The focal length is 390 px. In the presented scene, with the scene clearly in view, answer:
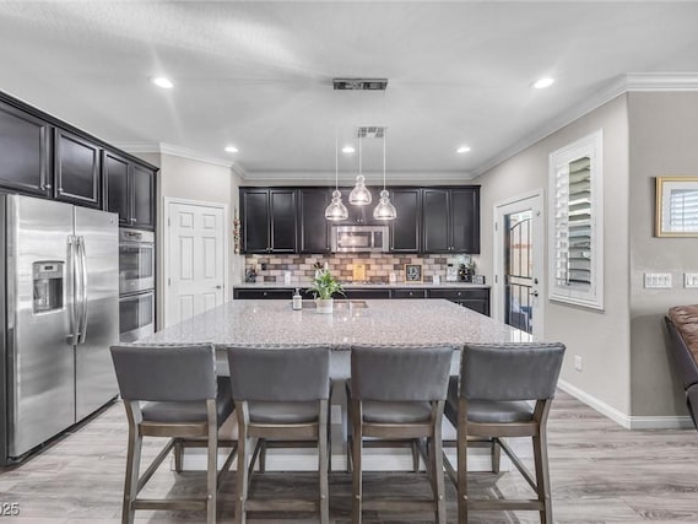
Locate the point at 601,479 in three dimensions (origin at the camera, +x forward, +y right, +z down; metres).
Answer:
(2.26, 1.45, 1.25)

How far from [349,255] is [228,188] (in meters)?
2.00

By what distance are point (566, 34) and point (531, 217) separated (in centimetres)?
226

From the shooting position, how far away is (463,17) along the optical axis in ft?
6.84

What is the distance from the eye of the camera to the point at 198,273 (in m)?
4.71

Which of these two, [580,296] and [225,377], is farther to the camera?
[580,296]

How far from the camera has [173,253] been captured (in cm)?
448

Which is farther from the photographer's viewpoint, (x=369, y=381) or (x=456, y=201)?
(x=456, y=201)

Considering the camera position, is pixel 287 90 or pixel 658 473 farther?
pixel 287 90

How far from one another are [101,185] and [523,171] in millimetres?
4262

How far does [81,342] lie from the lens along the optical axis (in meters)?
2.83

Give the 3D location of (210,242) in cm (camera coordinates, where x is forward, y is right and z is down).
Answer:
(485, -174, -24)

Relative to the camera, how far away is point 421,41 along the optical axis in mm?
2293

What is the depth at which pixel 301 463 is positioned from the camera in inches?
90.5

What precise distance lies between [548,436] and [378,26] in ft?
9.48

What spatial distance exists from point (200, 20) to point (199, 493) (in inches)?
100

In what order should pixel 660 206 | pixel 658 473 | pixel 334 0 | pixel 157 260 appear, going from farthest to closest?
pixel 157 260 > pixel 660 206 > pixel 658 473 > pixel 334 0

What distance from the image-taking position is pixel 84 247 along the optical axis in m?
2.83

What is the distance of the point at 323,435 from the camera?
169cm

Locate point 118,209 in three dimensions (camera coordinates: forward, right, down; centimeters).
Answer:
(362, -217, -49)

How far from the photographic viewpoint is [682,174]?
288 centimetres

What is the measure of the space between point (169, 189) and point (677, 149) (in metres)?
4.72

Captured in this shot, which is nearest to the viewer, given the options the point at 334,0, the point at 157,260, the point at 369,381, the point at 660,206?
the point at 369,381
